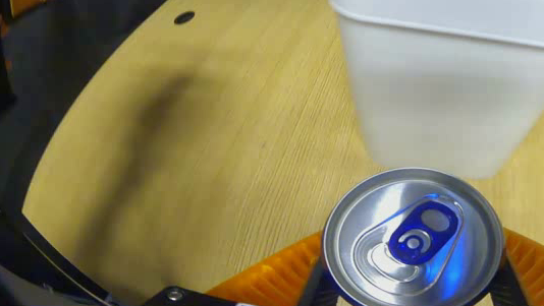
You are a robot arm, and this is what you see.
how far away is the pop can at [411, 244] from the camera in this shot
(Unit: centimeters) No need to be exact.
11
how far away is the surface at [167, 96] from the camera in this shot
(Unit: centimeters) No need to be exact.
54
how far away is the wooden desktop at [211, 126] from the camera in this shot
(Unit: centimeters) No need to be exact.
48
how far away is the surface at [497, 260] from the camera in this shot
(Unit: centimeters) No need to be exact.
9
